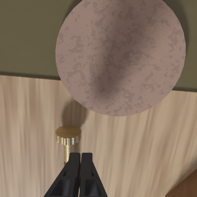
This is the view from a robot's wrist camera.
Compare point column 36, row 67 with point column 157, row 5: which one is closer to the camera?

point column 157, row 5

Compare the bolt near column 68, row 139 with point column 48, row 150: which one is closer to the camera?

the bolt near column 68, row 139

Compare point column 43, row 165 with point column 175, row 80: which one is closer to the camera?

point column 175, row 80

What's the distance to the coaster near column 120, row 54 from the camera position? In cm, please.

14.9 cm

